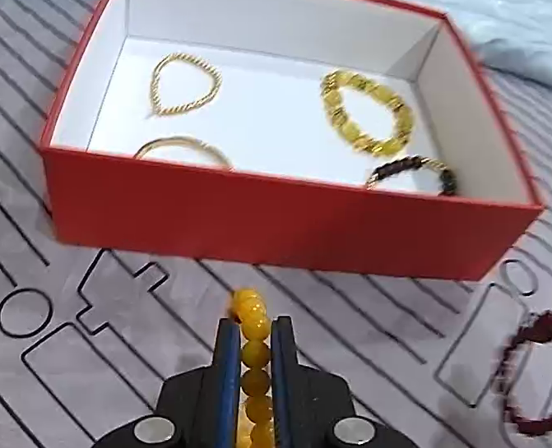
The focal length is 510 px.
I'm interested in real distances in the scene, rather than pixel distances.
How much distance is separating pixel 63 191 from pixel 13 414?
9.6 cm

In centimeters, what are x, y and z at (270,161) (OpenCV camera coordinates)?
(-0.3, -3.6, 28.9)

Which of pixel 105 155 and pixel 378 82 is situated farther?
pixel 378 82

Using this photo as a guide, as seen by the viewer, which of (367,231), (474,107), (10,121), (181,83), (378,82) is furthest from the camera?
(378,82)

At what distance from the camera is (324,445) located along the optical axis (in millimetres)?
75

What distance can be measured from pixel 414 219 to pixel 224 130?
133mm

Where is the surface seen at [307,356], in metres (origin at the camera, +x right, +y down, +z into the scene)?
(0.014, 0.060, 0.224)

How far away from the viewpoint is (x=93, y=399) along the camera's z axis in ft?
0.62

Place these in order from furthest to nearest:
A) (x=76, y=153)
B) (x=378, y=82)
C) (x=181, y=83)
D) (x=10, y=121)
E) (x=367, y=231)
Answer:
(x=378, y=82), (x=181, y=83), (x=10, y=121), (x=367, y=231), (x=76, y=153)

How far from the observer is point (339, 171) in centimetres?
29.6

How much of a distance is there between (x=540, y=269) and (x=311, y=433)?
10.36 inches

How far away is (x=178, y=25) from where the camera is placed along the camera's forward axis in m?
0.33

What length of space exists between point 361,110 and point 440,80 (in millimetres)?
64

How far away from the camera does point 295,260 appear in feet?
0.80

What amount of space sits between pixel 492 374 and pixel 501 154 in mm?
119

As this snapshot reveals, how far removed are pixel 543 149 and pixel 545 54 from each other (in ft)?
0.37

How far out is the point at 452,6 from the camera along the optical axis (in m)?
0.40

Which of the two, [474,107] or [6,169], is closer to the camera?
[6,169]

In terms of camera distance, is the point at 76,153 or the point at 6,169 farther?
the point at 6,169

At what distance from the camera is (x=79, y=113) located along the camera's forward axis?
0.24m

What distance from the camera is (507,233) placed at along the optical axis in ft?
0.76

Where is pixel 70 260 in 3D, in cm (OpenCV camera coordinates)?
(-9.6, 1.8, 22.4)

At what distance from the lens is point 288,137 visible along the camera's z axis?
30.5 cm
